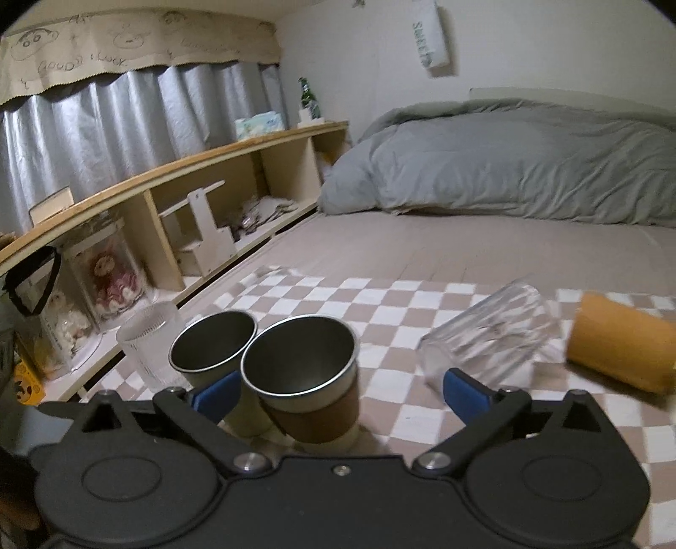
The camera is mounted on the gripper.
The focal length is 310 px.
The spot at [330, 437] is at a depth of 0.216 m.
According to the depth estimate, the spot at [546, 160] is 0.747 m from the camera.
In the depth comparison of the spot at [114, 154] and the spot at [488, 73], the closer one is the spot at [114, 154].
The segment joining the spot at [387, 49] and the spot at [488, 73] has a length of 0.442 m.
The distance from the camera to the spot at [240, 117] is 1.146 m.
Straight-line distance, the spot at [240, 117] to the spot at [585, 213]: 1.343 m.
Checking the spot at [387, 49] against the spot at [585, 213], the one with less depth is the spot at [585, 213].
